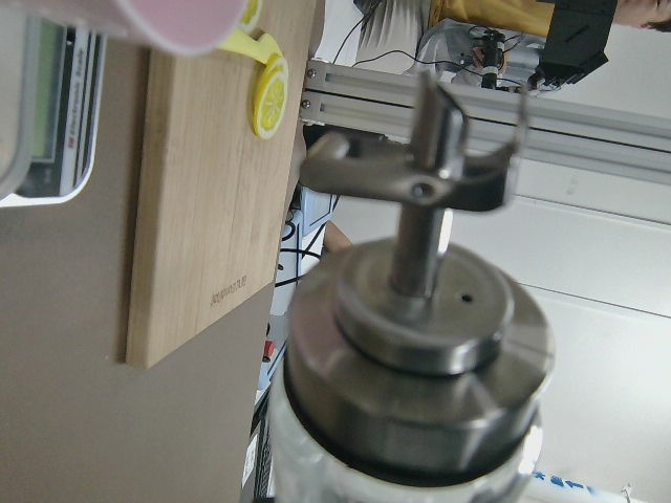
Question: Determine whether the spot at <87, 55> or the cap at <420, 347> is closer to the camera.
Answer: cap at <420, 347>

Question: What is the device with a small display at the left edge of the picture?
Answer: an electronic scale

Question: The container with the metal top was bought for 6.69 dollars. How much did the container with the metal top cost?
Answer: 6.69 dollars

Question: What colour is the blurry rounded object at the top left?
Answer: pink

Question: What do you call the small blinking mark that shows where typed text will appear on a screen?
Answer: the cursor

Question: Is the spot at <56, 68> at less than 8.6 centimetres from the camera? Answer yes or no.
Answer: no

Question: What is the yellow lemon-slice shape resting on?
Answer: a wooden board

